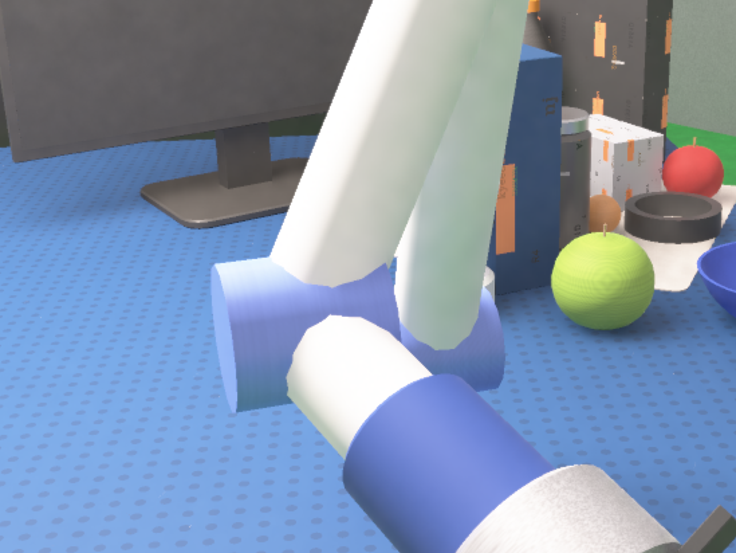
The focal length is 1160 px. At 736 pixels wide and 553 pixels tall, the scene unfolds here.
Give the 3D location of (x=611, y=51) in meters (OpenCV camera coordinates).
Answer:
(0.280, -0.257, 1.315)

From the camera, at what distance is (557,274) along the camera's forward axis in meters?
0.92

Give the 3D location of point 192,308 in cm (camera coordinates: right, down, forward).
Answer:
(-15.2, 2.7, 101.5)

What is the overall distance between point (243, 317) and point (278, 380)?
29mm

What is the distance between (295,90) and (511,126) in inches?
16.18

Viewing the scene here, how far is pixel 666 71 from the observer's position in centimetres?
133.9

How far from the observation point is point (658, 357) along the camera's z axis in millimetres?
882

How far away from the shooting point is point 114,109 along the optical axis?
120.9cm

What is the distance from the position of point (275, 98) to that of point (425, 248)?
2.420 ft

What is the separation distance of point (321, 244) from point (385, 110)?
6.0 cm

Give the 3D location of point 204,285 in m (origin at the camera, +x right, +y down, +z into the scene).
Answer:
(-0.149, 0.008, 1.065)

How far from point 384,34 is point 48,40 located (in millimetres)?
771

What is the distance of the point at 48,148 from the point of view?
118.7 centimetres

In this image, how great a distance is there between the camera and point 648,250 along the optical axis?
3.607 feet

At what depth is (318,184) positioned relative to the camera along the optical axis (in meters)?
0.47

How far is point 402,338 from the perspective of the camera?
2.089ft

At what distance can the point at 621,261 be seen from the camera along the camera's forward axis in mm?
895
